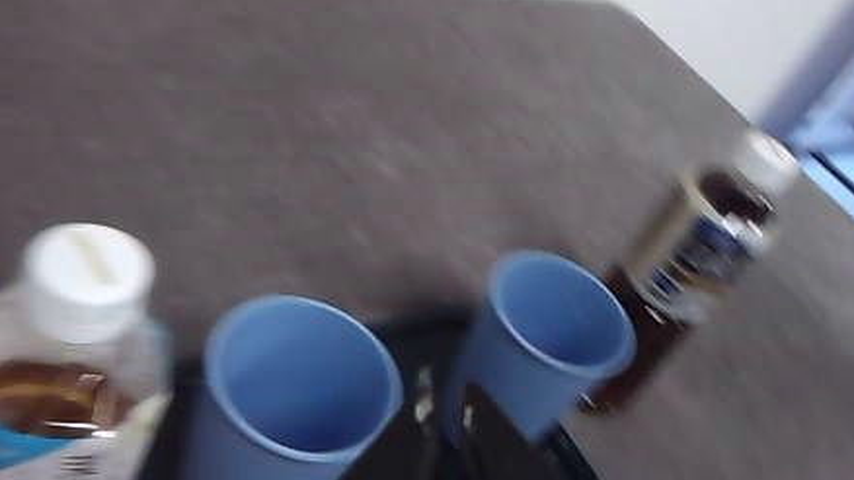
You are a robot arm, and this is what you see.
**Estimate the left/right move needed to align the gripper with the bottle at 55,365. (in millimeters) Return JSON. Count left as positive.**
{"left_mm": 111}

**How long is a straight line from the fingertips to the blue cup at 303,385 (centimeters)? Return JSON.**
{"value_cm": 31.5}

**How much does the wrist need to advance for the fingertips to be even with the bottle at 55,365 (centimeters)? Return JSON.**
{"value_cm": 11.2}

